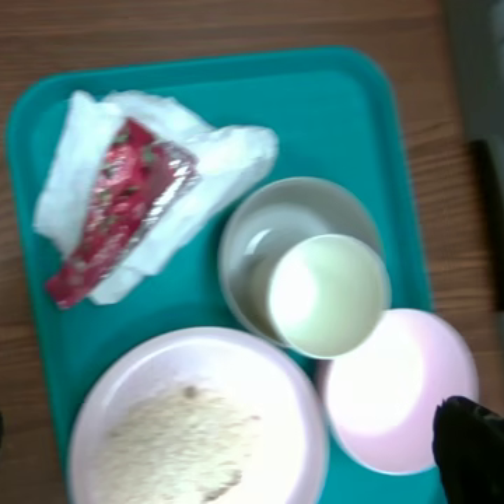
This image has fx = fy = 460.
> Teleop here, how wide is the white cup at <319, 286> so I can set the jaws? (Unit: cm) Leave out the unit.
8.2
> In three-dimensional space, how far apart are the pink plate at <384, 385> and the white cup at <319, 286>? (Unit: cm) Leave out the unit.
14.1
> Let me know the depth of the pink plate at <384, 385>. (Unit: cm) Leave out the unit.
36.9
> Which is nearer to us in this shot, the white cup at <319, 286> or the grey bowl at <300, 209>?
white cup
